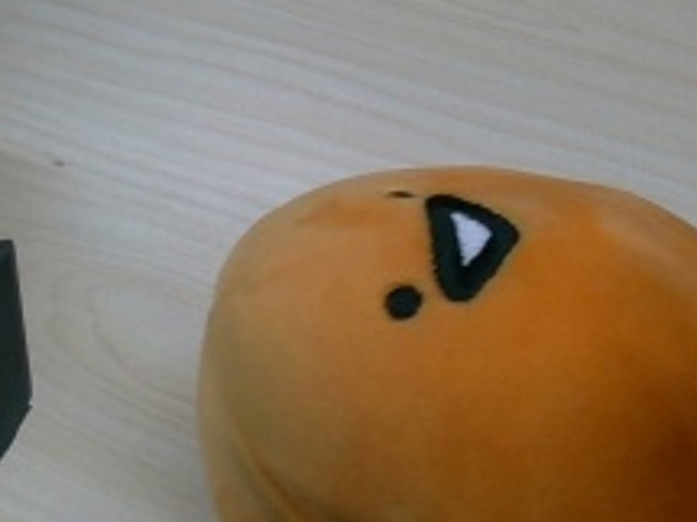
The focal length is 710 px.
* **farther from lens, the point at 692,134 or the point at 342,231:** point at 692,134
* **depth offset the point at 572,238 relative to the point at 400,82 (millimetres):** -151
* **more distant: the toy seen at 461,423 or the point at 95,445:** point at 95,445
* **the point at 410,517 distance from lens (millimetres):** 106
